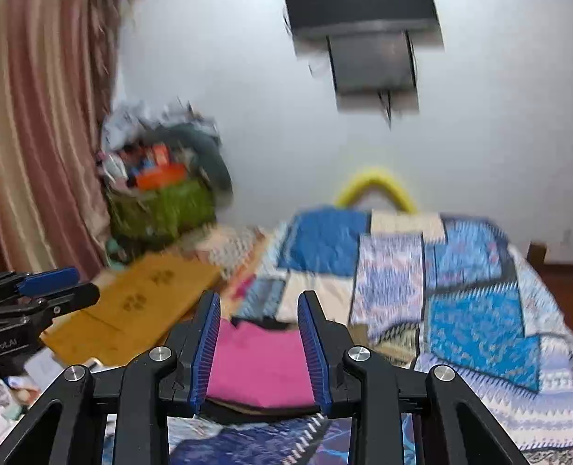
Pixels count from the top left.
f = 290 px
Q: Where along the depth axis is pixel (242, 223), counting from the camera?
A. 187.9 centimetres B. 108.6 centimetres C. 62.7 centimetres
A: A
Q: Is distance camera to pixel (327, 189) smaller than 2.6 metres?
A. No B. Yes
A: B
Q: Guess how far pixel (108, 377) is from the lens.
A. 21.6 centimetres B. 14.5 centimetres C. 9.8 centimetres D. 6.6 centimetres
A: D
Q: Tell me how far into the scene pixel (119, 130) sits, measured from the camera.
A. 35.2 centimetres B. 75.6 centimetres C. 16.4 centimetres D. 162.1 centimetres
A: D
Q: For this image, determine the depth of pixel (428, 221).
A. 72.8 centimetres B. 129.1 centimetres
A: A
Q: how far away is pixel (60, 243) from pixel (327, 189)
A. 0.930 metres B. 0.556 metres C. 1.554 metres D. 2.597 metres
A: C
